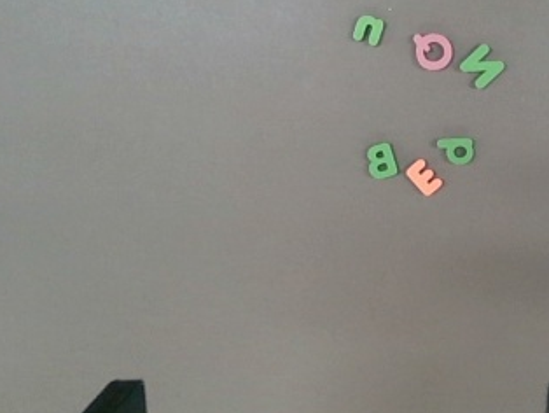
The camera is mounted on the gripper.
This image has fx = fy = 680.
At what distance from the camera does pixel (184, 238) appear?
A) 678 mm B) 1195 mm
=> A)
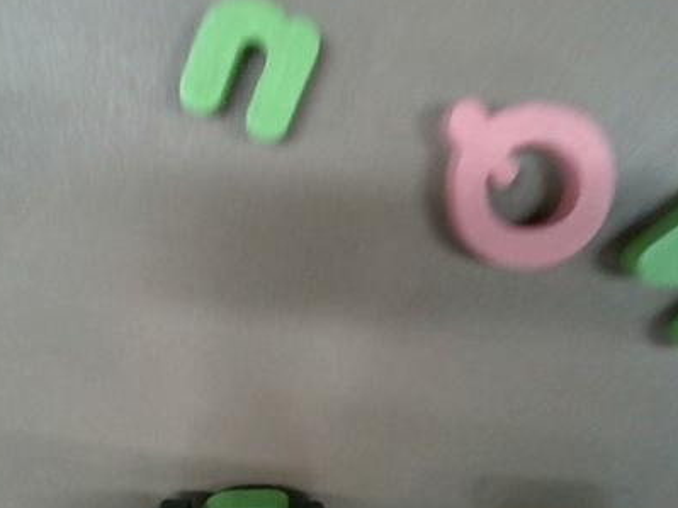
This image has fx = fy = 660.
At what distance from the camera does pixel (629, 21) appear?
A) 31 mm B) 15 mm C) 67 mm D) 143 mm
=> D)
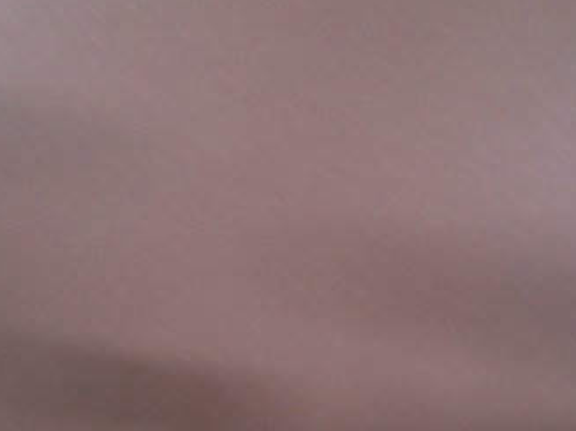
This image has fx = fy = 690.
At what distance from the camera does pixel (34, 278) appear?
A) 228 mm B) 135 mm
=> A)
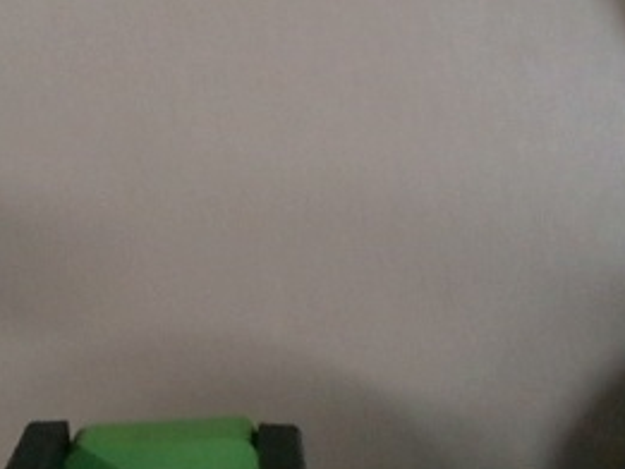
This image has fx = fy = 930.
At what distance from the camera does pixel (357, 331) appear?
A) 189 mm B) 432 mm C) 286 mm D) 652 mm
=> C)
